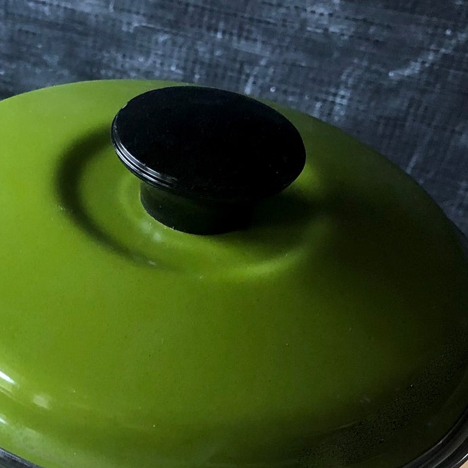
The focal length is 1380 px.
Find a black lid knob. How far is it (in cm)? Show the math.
Position in the image: (206, 155)
Edge pixels: (111, 139), (302, 169)
Size in pixels = sqrt((302 - 111)^2 + (169 - 139)^2) = 193 px
True size ≈ 4.9 cm
Depth = focal length * true size / size in pixels = 1380 * 4.9 / 193 = 35.0 cm
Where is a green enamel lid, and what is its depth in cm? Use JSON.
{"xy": [174, 306], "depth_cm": 34.6}
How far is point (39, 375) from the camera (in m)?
0.339
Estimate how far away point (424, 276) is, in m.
0.368
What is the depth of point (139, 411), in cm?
33.6
